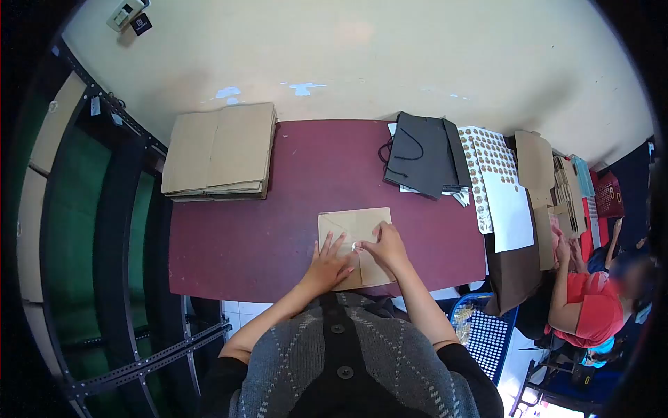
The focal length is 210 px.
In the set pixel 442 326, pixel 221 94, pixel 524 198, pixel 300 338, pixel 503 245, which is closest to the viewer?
pixel 300 338

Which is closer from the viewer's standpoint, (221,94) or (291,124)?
(221,94)

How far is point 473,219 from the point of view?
69.6 centimetres

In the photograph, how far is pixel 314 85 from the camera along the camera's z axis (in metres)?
0.585

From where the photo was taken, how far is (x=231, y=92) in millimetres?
554

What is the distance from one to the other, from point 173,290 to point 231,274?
25.5 centimetres

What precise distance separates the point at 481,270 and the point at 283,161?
0.844 meters

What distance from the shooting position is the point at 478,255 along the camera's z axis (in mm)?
668

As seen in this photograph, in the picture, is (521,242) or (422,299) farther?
(521,242)

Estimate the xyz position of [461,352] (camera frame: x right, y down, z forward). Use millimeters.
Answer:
(247, 279, 303)

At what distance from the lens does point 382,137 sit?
0.756 metres

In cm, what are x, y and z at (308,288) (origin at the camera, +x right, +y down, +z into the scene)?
(-6.8, 17.6, 46.8)

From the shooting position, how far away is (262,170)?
0.556 metres

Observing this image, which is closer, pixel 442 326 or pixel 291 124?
pixel 442 326

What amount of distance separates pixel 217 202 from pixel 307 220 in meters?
0.327

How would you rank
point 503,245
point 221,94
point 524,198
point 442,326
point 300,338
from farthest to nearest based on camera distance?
point 524,198 > point 503,245 > point 221,94 > point 442,326 > point 300,338

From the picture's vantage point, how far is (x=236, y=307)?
125.4 cm

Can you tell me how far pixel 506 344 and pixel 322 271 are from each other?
93.0cm

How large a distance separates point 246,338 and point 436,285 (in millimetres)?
614

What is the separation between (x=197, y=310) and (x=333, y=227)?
4.311 ft

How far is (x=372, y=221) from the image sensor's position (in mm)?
566

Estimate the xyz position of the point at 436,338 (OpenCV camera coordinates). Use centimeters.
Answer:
(21.2, 27.0, 36.1)

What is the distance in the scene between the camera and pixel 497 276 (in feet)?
2.031
